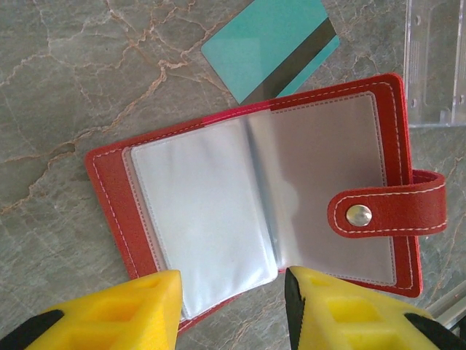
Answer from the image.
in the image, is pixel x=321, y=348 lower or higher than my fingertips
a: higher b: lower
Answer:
b
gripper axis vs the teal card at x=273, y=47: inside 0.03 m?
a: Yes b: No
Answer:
b
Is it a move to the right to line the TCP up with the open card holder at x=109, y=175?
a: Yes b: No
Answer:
b
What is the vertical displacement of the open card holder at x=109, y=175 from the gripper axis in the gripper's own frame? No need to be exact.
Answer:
Up by 0.02 m
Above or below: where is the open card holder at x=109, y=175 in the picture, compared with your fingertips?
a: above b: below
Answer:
a
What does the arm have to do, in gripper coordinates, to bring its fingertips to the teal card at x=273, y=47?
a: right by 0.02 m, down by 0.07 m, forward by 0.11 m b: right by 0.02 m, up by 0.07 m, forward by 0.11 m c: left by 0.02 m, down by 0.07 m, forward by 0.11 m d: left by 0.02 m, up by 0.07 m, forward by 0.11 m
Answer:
b
